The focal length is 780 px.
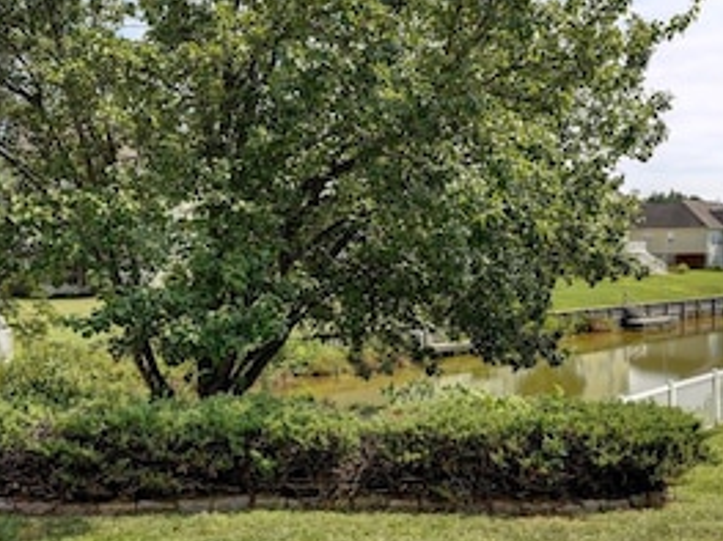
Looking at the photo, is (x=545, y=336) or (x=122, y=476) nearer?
(x=122, y=476)

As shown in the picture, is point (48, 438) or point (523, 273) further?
point (523, 273)

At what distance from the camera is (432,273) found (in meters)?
7.94

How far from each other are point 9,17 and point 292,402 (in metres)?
5.30

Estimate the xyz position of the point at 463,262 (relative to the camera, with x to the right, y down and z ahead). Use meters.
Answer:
(0.95, -0.08, 7.08)

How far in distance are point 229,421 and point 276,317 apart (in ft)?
4.02

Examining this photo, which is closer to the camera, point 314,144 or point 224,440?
point 224,440

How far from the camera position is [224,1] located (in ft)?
26.8

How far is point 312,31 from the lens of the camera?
297 inches

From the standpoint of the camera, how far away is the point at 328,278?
872 centimetres

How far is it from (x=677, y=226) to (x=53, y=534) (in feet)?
227

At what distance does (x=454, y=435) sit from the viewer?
6301 millimetres

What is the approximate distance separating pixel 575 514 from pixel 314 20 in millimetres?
5061

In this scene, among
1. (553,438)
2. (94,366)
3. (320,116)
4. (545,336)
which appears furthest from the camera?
(94,366)

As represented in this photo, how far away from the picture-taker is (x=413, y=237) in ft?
24.5

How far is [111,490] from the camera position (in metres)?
6.42

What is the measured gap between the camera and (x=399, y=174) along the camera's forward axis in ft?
24.2

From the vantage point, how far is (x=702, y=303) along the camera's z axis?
1645 inches

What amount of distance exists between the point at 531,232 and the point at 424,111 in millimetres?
1687

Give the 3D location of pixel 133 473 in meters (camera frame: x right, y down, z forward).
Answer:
(-1.80, 1.62, 6.34)

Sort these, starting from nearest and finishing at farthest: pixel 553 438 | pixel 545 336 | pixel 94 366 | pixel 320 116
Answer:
pixel 553 438, pixel 320 116, pixel 545 336, pixel 94 366

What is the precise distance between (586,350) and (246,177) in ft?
80.7

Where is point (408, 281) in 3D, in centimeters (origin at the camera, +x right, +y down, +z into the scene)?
(53, 11, 836)
